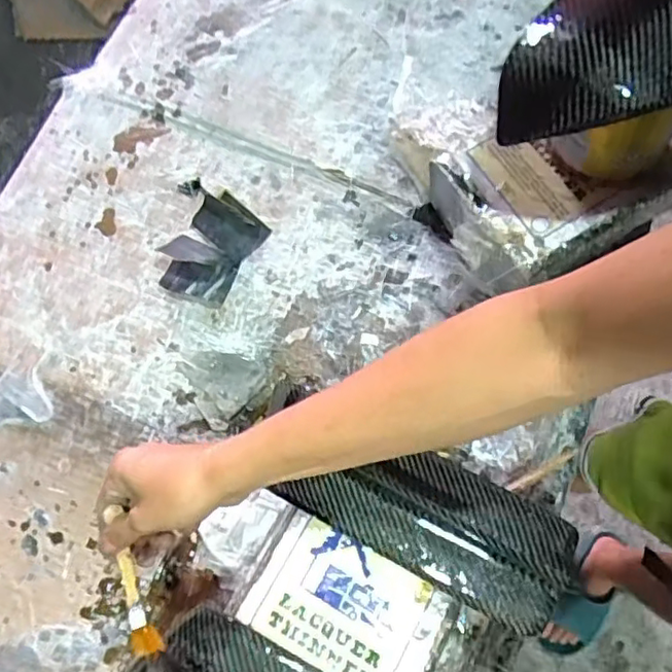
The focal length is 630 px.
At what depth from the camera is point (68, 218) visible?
0.695 m

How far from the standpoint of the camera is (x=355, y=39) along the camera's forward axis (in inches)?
28.89

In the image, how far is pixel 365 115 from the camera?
714 mm

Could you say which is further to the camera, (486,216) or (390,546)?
(486,216)

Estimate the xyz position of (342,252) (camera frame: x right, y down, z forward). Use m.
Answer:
(0.008, -0.092, 0.686)

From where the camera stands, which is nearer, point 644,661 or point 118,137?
point 118,137

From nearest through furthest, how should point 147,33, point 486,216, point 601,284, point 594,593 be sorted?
point 601,284 < point 486,216 < point 147,33 < point 594,593

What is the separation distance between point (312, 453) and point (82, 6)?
57.27 inches

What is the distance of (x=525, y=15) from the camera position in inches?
28.70

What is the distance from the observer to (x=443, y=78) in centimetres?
71.7

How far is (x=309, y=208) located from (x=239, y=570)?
0.377 metres

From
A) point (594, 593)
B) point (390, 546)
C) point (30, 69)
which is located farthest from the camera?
point (30, 69)

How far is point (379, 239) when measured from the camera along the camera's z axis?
27.14 inches

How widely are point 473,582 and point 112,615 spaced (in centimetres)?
34.4

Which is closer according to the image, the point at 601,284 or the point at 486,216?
the point at 601,284

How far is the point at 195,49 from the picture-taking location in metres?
0.732

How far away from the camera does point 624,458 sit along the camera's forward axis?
2.314ft

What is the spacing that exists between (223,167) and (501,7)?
387 millimetres

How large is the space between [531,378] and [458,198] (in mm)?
269

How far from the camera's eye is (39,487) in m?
0.638

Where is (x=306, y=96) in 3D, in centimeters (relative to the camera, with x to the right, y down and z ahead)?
(-3.4, -27.8, 71.6)

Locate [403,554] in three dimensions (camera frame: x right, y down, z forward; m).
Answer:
(0.055, 0.172, 0.509)

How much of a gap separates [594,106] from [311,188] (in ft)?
1.097
